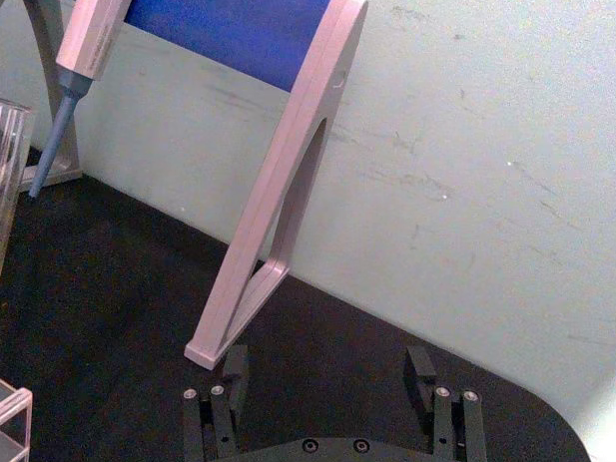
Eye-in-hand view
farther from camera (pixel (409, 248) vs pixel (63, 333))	Pixel (409, 248)
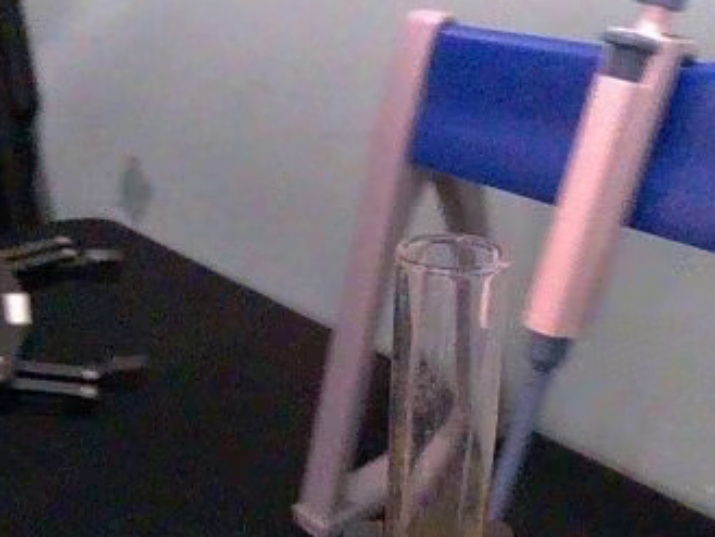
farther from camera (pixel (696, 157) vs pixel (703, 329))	Pixel (703, 329)
